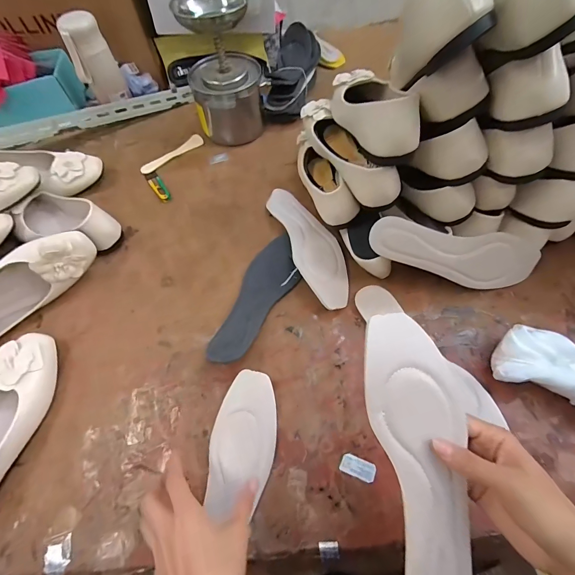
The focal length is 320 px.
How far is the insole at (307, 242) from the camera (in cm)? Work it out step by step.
Edge pixels: (276, 188), (346, 306)
Physical size: about 22.3 cm
Size in pixels = sqrt((346 - 276)^2 + (306 - 188)^2) = 137 px
Depth = focal length * physical size / size in pixels = 320 * 22.3 / 137 = 52.1 cm
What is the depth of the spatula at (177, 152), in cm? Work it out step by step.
Edge pixels: (140, 172), (202, 137)
Physical size: about 14.5 cm
Size in pixels = sqrt((202 - 140)^2 + (172 - 137)^2) = 71 px
Depth = focal length * physical size / size in pixels = 320 * 14.5 / 71 = 65.4 cm
